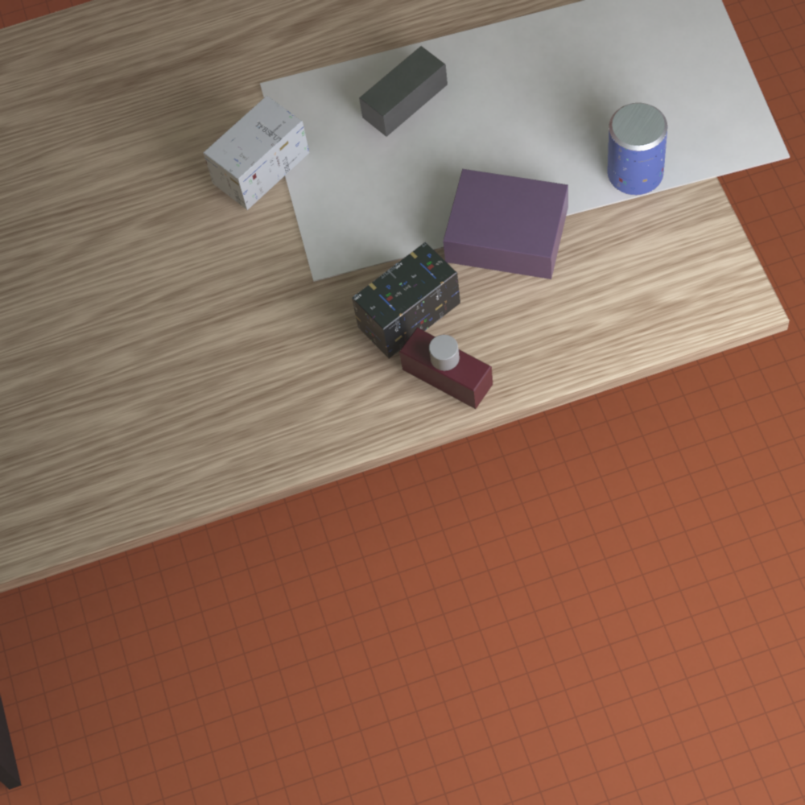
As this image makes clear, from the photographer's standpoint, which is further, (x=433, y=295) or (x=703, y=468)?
(x=703, y=468)

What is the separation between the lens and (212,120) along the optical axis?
2.473 meters

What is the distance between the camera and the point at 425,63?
7.959 feet

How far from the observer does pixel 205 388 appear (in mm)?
2282

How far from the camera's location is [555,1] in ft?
8.264

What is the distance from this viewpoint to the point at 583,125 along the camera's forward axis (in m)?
2.416

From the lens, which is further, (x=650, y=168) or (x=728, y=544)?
(x=728, y=544)

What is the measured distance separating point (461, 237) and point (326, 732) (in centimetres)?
88.8

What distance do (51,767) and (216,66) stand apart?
110.8cm

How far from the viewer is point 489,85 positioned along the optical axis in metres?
2.458

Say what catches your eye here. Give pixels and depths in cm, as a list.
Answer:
- box [506, 224]: 229.0 cm
- can [637, 148]: 226.2 cm

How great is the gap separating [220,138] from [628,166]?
535 millimetres

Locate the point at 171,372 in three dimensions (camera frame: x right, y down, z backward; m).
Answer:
(-0.295, -0.039, -2.297)

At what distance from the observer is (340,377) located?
2.273 meters

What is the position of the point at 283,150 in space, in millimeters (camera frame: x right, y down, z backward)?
(-157, -333, -2376)

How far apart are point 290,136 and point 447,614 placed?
86.4 centimetres

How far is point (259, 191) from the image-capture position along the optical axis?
2393mm
